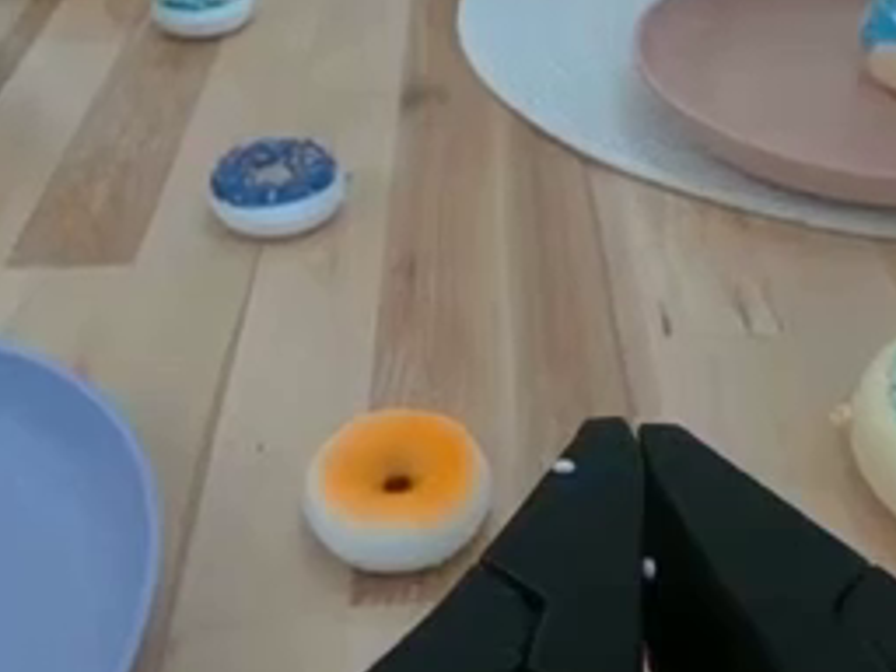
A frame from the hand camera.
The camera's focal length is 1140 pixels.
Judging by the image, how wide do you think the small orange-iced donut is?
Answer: 4.6 centimeters
